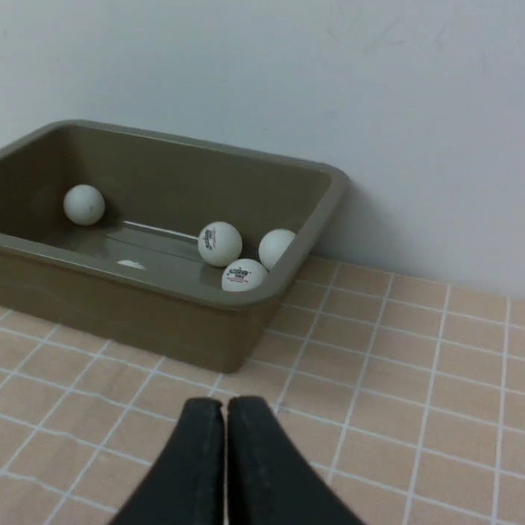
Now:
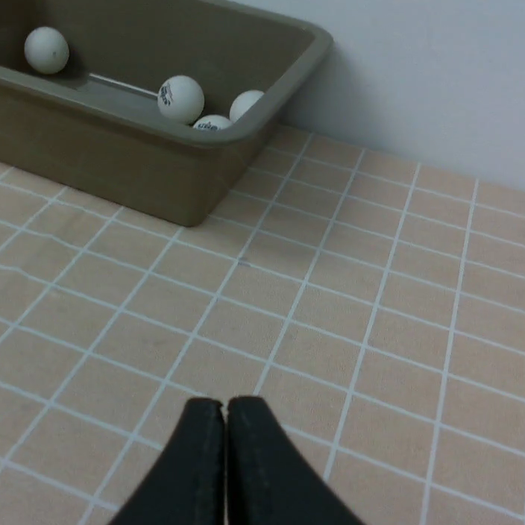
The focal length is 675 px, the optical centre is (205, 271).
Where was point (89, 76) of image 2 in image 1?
[124, 223]
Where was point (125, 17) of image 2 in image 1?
[155, 170]
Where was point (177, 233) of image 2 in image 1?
[217, 380]
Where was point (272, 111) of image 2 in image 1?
[300, 260]
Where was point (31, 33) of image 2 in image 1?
[69, 191]
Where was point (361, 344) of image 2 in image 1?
[407, 493]
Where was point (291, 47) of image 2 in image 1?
[313, 189]
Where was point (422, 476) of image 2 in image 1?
out of view
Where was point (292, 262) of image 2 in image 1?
[331, 404]
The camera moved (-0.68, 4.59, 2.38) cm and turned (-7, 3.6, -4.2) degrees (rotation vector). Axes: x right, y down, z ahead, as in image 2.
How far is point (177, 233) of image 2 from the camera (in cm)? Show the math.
In image 1: (217, 380)
Lens distortion: small
With the camera's turn undone = (217, 380) rotated by (7, -3.6, 4.2) degrees = (170, 296)
Shift in y = 296 - 233 = 63 px
Pixels from centre = 296 - 271 = 25 px
Depth = (focal length · move down - pixels from centre · move ahead) / shift = (675 · 4.59 - 25 · 2.38) / 63 = (3098.25 - 59.5) / 63 = 3038.75 / 63 = 48.2 cm
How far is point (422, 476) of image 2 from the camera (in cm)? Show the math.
In image 1: out of view, so can't triangulate
Depth ≈ 34.2 cm
